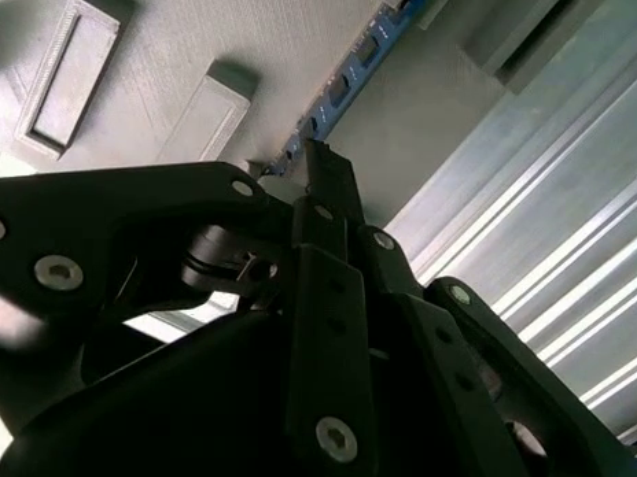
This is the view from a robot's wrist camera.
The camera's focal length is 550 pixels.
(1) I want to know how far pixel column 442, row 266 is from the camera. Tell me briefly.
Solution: About 9.4 in from the camera.
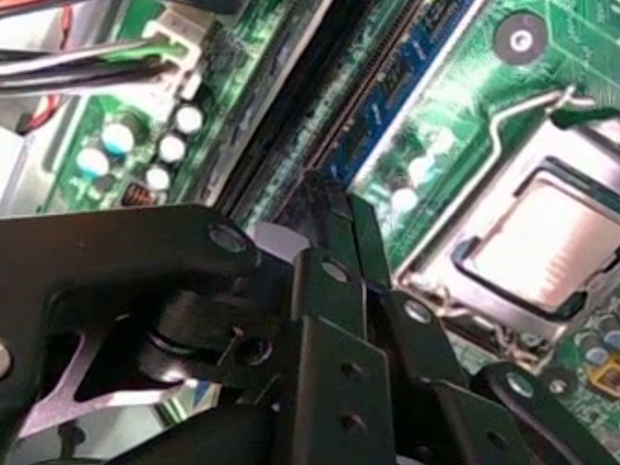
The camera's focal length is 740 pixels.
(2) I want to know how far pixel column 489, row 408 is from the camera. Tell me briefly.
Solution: About 4.0 in from the camera.
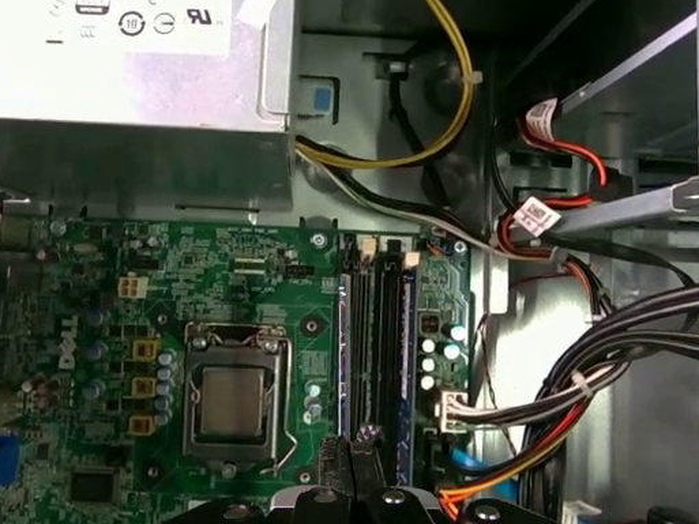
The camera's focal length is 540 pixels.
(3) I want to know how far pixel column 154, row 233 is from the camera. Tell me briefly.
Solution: About 10.5 in from the camera.
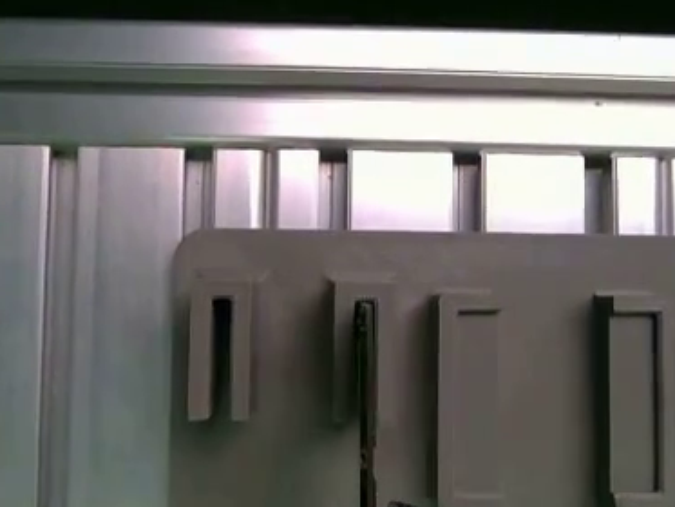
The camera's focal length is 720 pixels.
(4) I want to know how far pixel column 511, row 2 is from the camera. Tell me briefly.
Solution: About 40.8 in from the camera.
